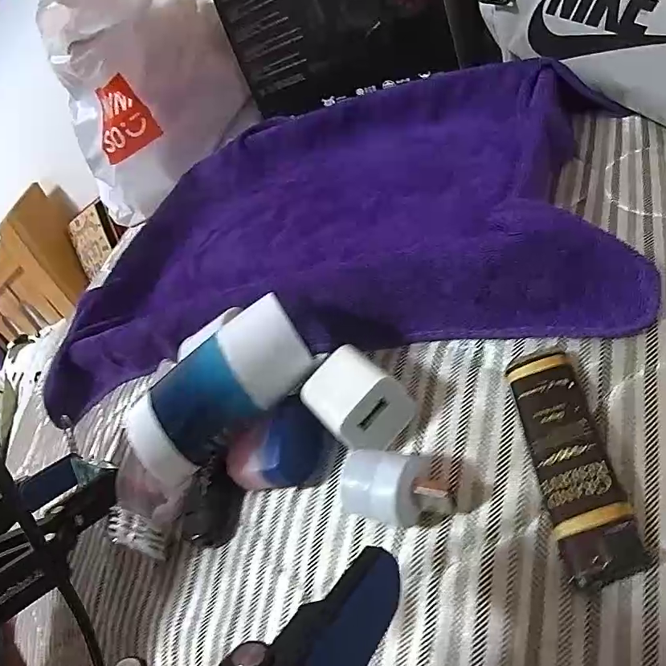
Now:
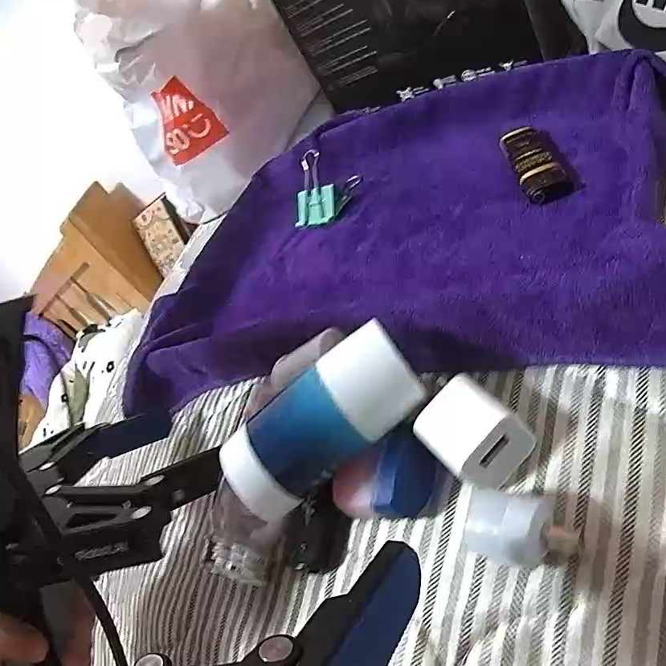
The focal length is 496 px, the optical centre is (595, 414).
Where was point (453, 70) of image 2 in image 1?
[375, 80]
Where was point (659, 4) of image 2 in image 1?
[565, 13]
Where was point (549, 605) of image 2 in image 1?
[422, 565]
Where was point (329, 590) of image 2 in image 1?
[222, 564]
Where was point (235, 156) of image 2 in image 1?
[167, 157]
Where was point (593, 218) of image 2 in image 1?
[485, 209]
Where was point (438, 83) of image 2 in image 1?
[360, 92]
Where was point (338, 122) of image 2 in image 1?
[265, 126]
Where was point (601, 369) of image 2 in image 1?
[480, 343]
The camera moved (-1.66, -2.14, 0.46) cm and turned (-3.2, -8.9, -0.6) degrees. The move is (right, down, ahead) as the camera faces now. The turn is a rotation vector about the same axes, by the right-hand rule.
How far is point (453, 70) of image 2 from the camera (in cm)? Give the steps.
Same point in image 1: (375, 80)
Lens distortion: too large to triangulate
Depth ≈ 32.2 cm
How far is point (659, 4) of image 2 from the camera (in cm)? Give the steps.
Same point in image 1: (565, 13)
Lens distortion: too large to triangulate
Depth ≈ 20.2 cm
